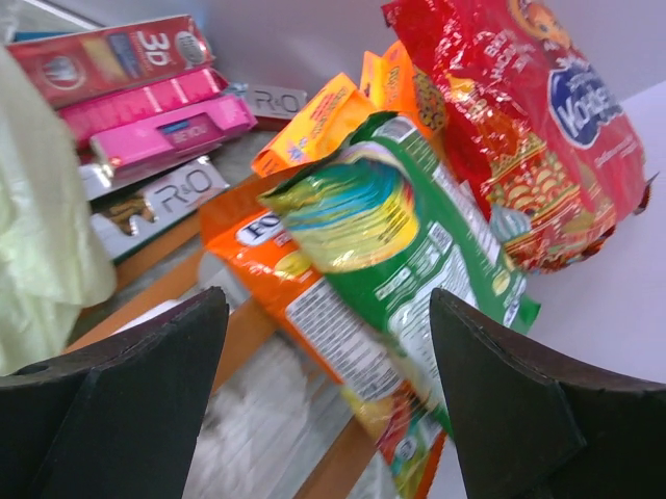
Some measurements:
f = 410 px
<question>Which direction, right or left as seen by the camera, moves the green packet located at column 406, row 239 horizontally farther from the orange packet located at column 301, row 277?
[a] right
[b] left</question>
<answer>a</answer>
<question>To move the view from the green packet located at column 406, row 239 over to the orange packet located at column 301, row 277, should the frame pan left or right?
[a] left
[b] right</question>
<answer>a</answer>
